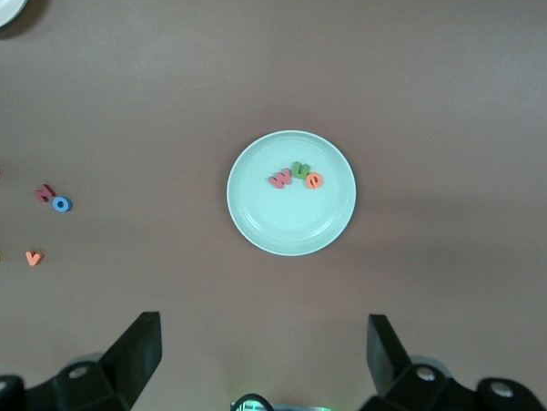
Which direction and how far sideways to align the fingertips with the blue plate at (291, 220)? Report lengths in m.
0.016m to the right.
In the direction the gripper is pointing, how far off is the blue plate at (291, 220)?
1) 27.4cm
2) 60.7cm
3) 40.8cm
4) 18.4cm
3)
